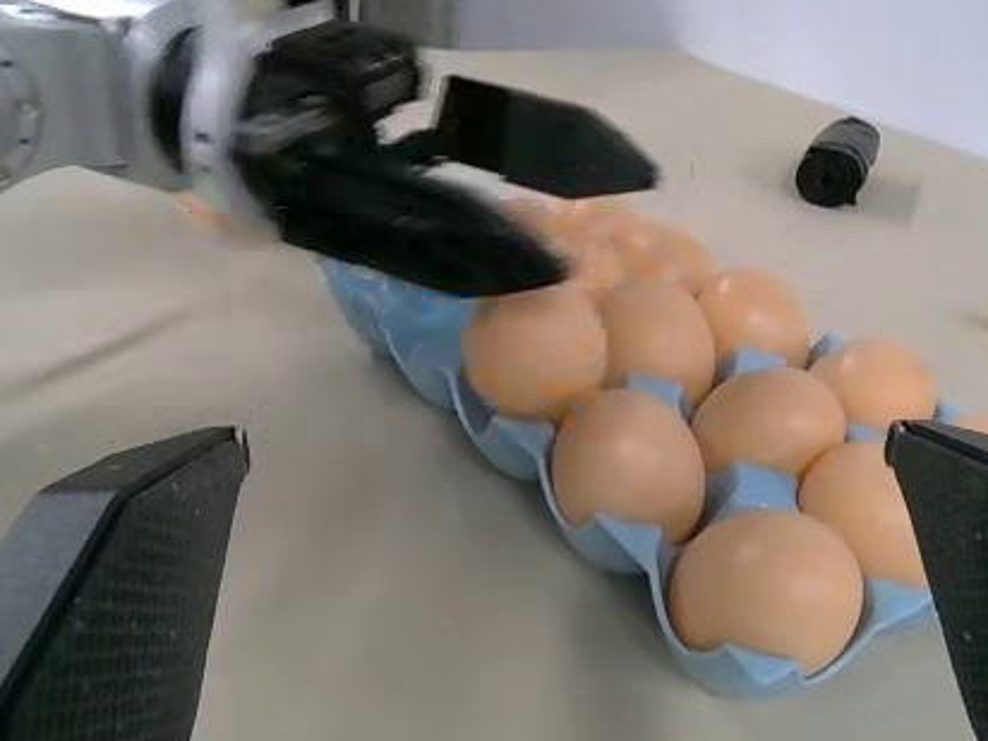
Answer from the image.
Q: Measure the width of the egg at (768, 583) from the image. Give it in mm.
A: roughly 45 millimeters
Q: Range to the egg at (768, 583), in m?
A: roughly 0.221 meters
